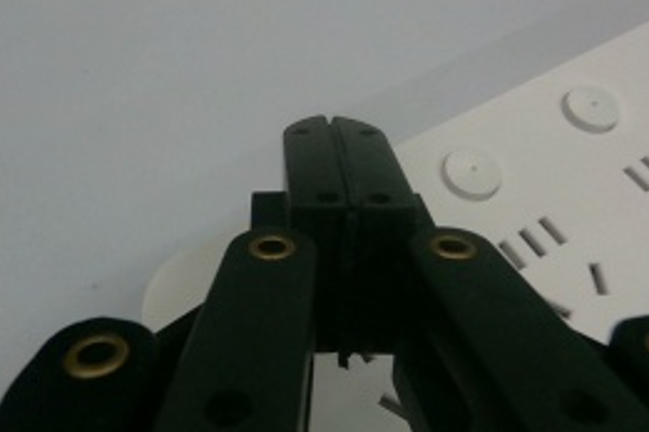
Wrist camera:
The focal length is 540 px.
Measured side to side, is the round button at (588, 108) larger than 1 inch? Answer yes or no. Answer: no
